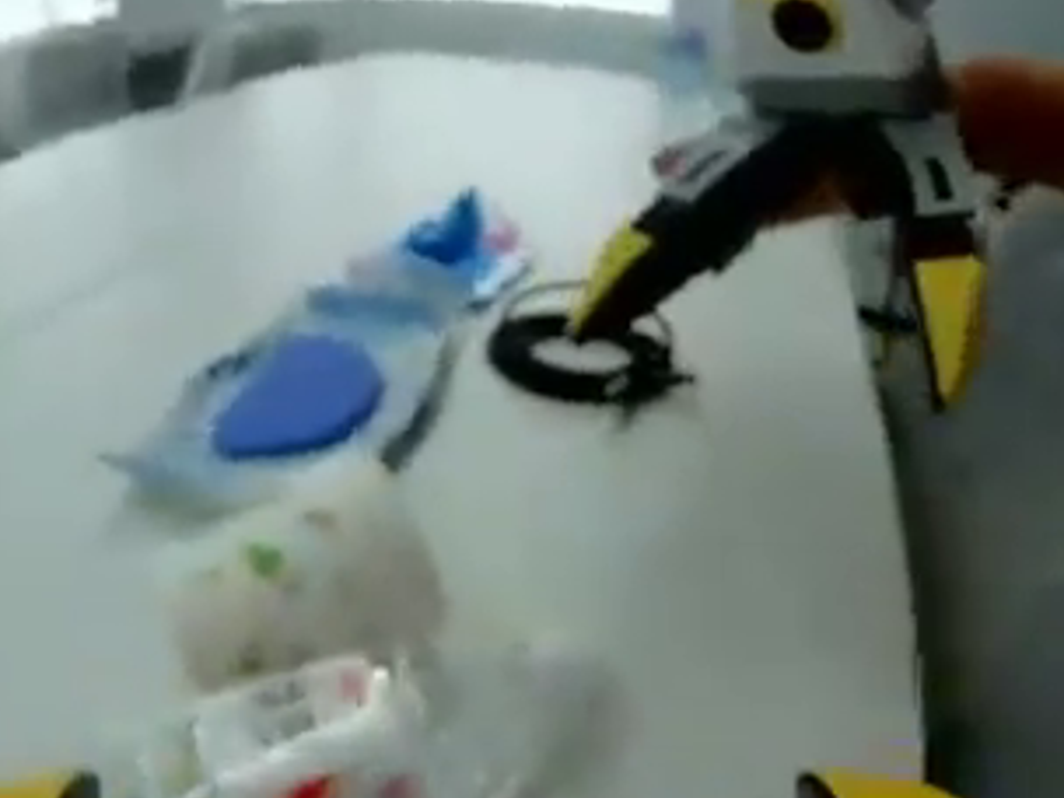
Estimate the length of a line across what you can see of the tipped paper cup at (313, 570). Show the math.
Actual span ≈ 8.2 cm
Edges: (170, 594), (432, 551)
Span in the image = √((432 - 170)² + (594 - 551)²) = 266 px
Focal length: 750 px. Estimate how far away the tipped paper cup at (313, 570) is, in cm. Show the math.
Depth = focal length · actual span / span in the image = 750 · 8.2 / 266 = 23.1 cm
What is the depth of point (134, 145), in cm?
97.5
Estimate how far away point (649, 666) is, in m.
0.26
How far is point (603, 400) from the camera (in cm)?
39.3
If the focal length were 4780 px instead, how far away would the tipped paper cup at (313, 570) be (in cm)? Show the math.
Depth = focal length · actual span / span in the image = 4780 · 8.2 / 266 = 147.4 cm
